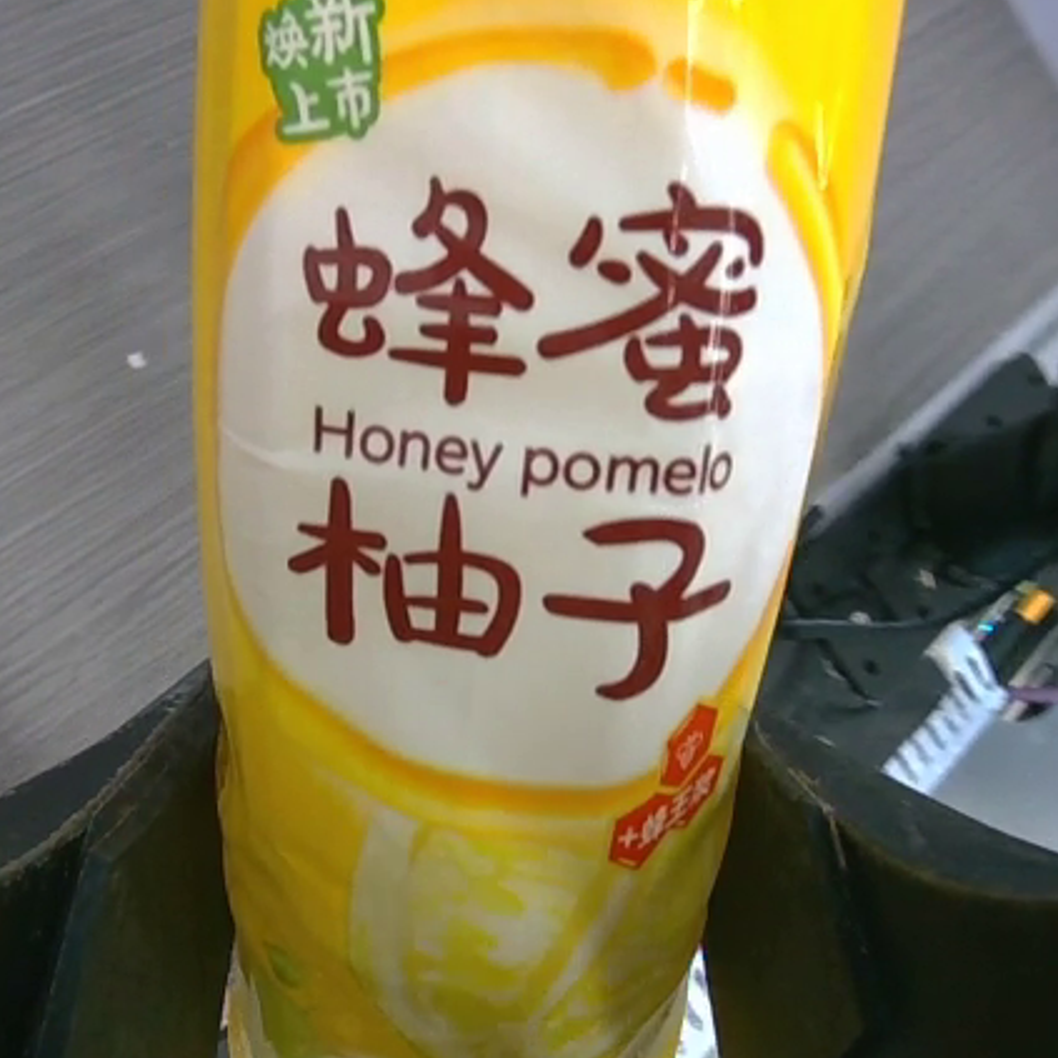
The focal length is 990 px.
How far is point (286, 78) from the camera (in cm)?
7.2
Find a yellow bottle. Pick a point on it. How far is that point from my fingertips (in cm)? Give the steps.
Where the fingertips would meet: pixel (467, 686), depth: about 14.9 cm
Yellow bottle: pixel (534, 223), depth: about 7.2 cm
Ahead = object depth - fingertip depth = 7.2 - 14.9 = -7.7 cm
Right of the fingertips: about 0.7 cm
Down from the fingertips: about -4.3 cm
Straight-line distance = sqrt(ahead^2 + right^2 + down^2) = sqrt((-7.7)^2 + 0.7^2 + (-4.3)^2) = 8.8 cm
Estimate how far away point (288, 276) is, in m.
0.076
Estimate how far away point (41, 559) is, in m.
0.305
